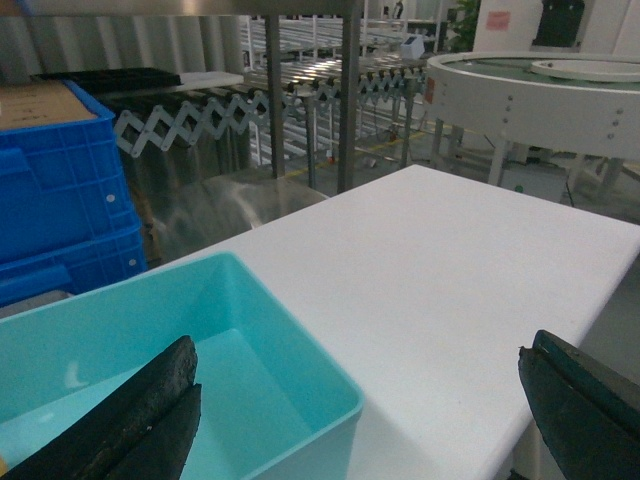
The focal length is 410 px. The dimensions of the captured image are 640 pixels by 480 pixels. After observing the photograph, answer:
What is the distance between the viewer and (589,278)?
579mm

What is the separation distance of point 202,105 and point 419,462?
1493 millimetres

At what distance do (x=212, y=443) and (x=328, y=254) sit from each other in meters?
0.340

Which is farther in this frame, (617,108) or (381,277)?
(617,108)

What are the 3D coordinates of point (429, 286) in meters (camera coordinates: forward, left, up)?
(0.562, -0.135, -0.050)

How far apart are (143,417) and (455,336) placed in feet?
1.451

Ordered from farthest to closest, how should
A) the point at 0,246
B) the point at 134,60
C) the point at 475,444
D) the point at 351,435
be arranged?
the point at 134,60
the point at 0,246
the point at 475,444
the point at 351,435

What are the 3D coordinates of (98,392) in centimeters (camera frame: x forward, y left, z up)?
(40.5, 23.3, -14.3)

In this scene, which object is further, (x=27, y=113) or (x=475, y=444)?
(x=27, y=113)

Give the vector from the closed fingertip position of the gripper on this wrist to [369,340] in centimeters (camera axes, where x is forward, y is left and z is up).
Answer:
(36.7, -3.5, -8.1)

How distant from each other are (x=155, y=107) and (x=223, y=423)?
51.57 inches

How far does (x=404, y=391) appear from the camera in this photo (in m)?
0.404

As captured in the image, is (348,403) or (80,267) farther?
(80,267)

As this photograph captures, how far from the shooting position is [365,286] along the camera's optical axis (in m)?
0.562

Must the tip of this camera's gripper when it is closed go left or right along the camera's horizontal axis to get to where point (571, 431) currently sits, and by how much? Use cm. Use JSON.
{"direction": "right", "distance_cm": 4.2}

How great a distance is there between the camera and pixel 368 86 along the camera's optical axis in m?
2.144

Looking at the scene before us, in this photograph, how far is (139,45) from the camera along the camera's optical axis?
71.45 inches

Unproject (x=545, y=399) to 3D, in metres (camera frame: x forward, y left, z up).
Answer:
(0.095, -0.050, -0.035)

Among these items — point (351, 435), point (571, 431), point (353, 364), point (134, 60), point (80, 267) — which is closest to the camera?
point (571, 431)

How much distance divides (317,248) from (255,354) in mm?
247

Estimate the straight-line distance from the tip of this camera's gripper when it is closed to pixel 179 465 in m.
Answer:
0.051

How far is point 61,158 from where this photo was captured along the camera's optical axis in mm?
507

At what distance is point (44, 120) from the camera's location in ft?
1.822

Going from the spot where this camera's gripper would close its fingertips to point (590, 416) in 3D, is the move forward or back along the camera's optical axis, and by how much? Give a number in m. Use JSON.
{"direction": "back", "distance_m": 0.020}

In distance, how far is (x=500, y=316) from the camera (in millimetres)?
507

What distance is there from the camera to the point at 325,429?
242mm
